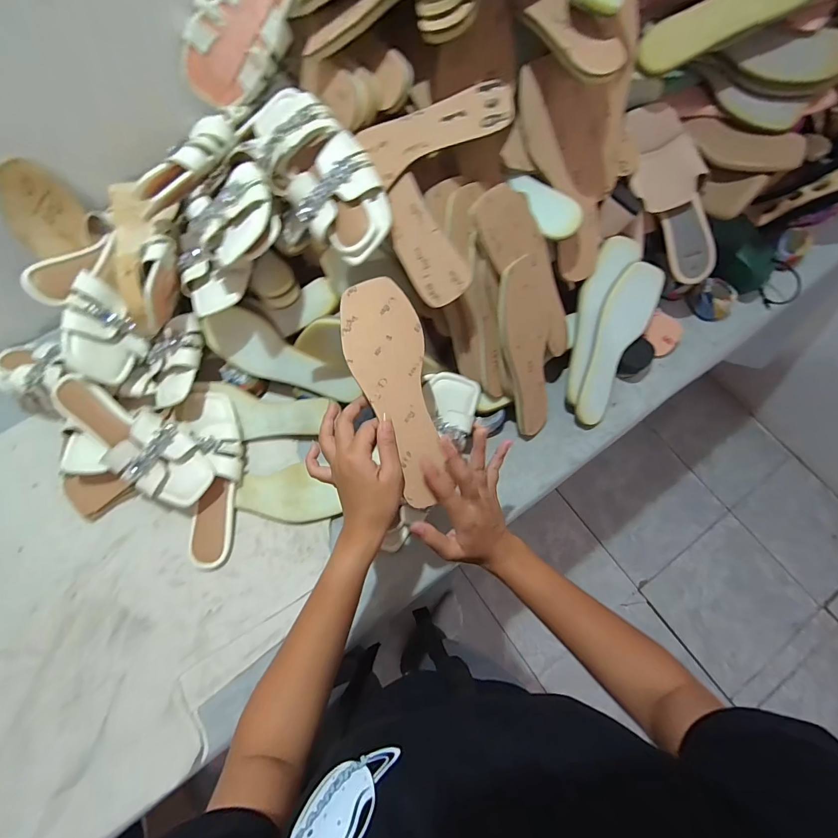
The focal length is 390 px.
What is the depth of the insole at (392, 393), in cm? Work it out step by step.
Endpoints: (370, 279), (416, 509)
Real size ≈ 23.6 cm
Size in pixels = sqrt((416 - 370)^2 + (509 - 279)^2) = 235 px
Distance = focal length * real size / size in pixels = 390 * 23.6 / 235 = 39.2 cm
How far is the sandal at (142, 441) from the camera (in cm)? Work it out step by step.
Endpoints: (52, 397), (212, 480)
Real size ≈ 23.9 cm
Size in pixels = sqrt((212 - 52)^2 + (480 - 397)^2) = 180 px
Distance = focal length * real size / size in pixels = 390 * 23.9 / 180 = 51.8 cm
